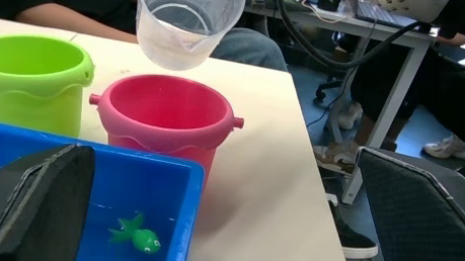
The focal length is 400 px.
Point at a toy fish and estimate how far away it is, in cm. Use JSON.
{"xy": [145, 240], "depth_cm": 29.9}
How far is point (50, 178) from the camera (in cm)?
7.2
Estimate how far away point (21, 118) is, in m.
0.363
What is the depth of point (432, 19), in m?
0.377
